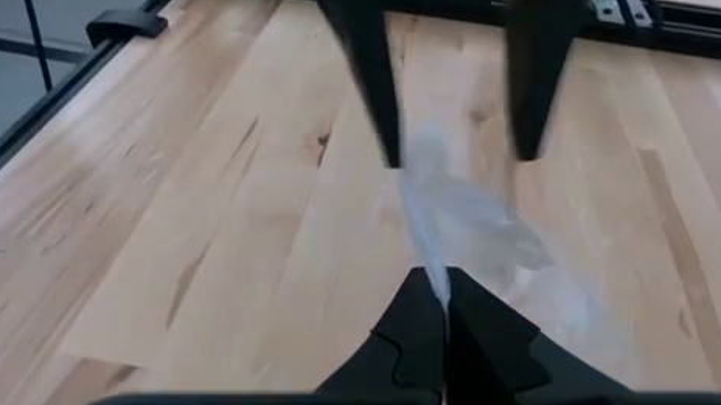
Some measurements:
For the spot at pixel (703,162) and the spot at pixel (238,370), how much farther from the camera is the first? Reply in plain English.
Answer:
Relative to the camera, the spot at pixel (703,162) is deeper than the spot at pixel (238,370) by 12.0 cm.
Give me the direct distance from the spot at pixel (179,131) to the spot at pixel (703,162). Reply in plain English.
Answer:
Between the spot at pixel (179,131) and the spot at pixel (703,162), the distance is 37.0 cm.
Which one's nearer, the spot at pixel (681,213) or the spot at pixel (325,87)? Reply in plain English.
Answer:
Between the spot at pixel (325,87) and the spot at pixel (681,213), the nearer to the camera turns out to be the spot at pixel (681,213).
